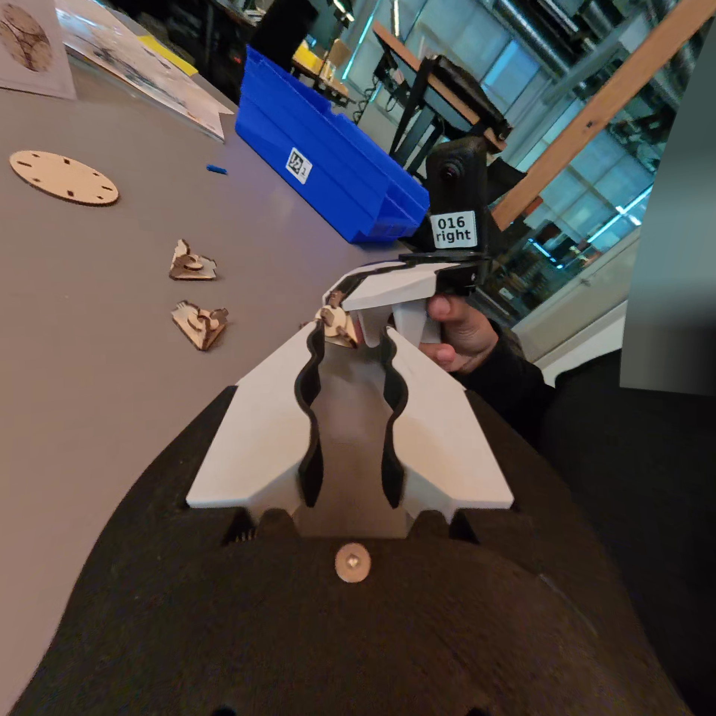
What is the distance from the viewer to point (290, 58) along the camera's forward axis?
2.00 m

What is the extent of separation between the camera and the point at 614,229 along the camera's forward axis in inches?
176.83

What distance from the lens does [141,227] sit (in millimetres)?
222

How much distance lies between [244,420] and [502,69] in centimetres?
721.7

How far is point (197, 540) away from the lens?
0.06m

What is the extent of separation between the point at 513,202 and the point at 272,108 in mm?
2570

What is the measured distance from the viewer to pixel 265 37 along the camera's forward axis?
1.71 metres

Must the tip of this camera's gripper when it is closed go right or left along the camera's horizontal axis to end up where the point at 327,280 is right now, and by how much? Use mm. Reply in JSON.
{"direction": "left", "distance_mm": 34}

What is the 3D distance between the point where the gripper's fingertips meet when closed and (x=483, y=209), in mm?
171

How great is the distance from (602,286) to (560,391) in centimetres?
367.2

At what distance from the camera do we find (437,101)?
134.2cm

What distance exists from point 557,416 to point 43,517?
0.29 meters

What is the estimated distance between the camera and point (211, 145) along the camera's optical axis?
0.39 m

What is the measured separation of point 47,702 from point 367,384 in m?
0.23

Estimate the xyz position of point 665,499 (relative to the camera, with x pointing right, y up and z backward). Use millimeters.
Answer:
(160, -74, -156)

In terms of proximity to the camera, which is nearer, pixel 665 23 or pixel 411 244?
pixel 411 244

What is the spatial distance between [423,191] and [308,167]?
0.747 ft

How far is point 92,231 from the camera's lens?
0.635ft

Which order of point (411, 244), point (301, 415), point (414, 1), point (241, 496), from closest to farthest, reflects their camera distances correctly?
1. point (241, 496)
2. point (301, 415)
3. point (411, 244)
4. point (414, 1)

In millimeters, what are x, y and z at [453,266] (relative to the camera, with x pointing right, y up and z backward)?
(65, 62, -204)

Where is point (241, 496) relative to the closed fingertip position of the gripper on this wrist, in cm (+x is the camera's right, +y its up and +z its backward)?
(-2.5, -4.4, 8.9)

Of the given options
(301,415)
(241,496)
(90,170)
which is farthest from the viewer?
(90,170)

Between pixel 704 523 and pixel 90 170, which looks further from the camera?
pixel 90 170

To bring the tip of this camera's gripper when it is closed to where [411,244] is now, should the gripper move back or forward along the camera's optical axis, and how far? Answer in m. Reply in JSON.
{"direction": "forward", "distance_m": 1.507}

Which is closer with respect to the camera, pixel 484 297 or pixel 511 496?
pixel 511 496

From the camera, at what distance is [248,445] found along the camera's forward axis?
7.5 cm

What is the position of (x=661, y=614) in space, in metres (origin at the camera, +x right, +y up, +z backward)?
(0.152, -0.128, -0.150)
